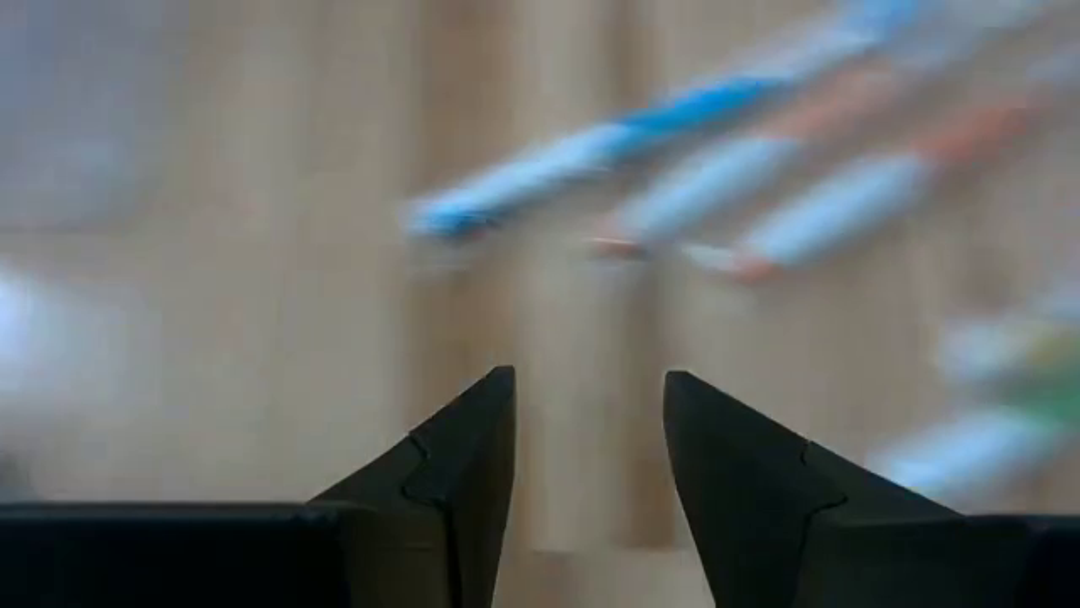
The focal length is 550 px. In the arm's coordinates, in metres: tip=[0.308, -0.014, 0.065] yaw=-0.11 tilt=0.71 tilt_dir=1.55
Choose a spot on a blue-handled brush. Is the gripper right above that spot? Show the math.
Blue-handled brush: pixel (581, 161)
Going straight down, the gripper lands at: (593, 439)
Gap right in the image: about -0.002 m
Gap up in the image: about 0.087 m
Image right, in the arm's axes = (cos(yaw), sin(yaw)) = (cos(-0.11), sin(-0.11)) = (0.994, -0.110)
Image up, in the arm's axes = (-sin(yaw), cos(yaw)) = (0.110, 0.994)
Move = gap right * image right + gap up * image up = -0.002 * (0.994, -0.110) + 0.087 * (0.110, 0.994) = (0.008, 0.087) m
Target = tip + move = (0.308, -0.014) + (0.008, 0.087) = (0.316, 0.073) m
Length of the move = sqrt(0.008^2 + 0.087^2) = 0.087 m
Lined up (within 0.02 m)? 0.087 >= 0.02, so no
